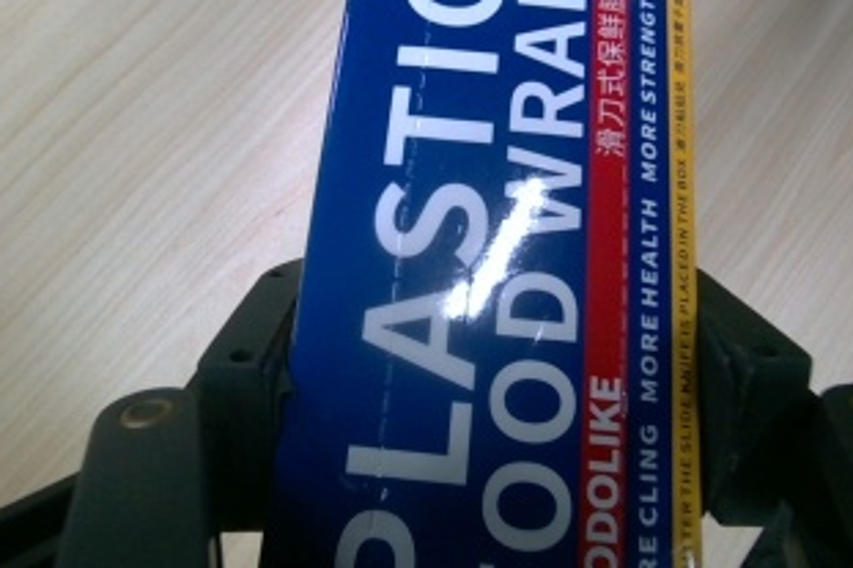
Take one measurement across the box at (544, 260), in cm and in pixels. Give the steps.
Actual size: about 5.4 cm
Opposite edges: (305, 260), (692, 260)
Size in the image = 692 - 305 = 387 px
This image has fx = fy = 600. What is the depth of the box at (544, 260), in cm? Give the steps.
Distance from the camera = focal length * actual size / size in the image = 600 * 5.4 / 387 = 8.4 cm
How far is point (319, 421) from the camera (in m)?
0.078
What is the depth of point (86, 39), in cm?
26.0
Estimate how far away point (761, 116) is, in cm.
30.0
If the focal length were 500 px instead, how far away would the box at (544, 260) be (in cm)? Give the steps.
Distance from the camera = focal length * actual size / size in the image = 500 * 5.4 / 387 = 7.0 cm
